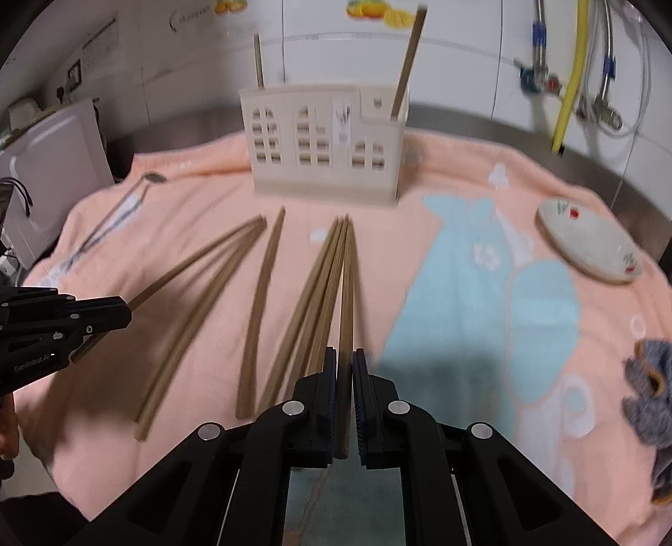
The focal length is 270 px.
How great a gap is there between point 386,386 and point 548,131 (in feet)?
1.56

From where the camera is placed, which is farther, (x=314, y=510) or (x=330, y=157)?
(x=330, y=157)

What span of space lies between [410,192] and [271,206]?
0.18 metres

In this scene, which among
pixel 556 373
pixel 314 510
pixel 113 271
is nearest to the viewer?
pixel 314 510

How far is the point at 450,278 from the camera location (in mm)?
219

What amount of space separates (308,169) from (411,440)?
11.58 inches

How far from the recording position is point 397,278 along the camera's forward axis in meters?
0.22

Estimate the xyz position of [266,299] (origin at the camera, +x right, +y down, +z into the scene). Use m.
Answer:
(-0.054, 0.020, 0.204)

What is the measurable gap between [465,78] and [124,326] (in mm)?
497

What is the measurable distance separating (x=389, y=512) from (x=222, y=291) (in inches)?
7.76

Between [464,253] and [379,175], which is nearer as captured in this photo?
[464,253]

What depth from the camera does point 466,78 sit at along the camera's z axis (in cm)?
28.9

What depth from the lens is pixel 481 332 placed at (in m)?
0.18

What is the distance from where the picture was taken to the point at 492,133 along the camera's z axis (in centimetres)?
31.6

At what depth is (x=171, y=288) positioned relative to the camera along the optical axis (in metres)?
0.21

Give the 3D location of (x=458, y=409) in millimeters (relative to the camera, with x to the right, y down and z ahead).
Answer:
(74, 81, 135)

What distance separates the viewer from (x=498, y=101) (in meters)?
0.30

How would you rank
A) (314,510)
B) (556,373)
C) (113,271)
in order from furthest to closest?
(113,271) → (556,373) → (314,510)

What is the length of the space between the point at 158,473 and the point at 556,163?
53.4 centimetres

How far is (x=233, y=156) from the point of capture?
1.264 ft

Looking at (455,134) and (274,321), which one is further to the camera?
(455,134)

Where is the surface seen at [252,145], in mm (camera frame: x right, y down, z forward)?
(-104, -159, 299)

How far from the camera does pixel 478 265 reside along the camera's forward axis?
23.4cm
